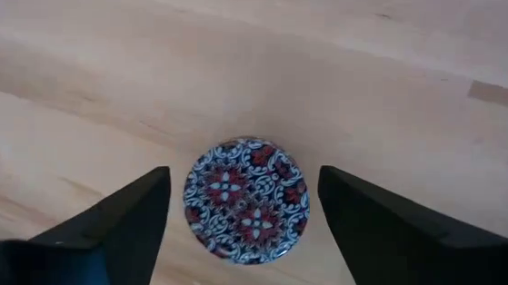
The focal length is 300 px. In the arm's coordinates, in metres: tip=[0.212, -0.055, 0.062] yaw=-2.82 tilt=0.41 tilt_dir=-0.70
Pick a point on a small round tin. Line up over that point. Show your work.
Small round tin: at (244, 199)
Spot straight below the gripper: (258, 167)
Error right in the picture ~ -0.007 m
Error up in the picture ~ -0.015 m
Picture right, in the arm's axes = (cos(yaw), sin(yaw)) = (cos(-2.82), sin(-2.82)) = (-0.949, -0.316)
Picture up, in the arm's axes = (-sin(yaw), cos(yaw)) = (0.316, -0.949)
Move = error right * picture right + error up * picture up = -0.007 * (-0.949, -0.316) + (-0.015) * (0.316, -0.949) = (0.002, 0.016) m
New position = tip + move = (0.212, -0.055) + (0.002, 0.016) = (0.214, -0.039) m
Length of the move = sqrt(0.002**2 + 0.016**2) = 0.016 m
Already lined up (within 0.02 m)? 0.016 < 0.02, so yes
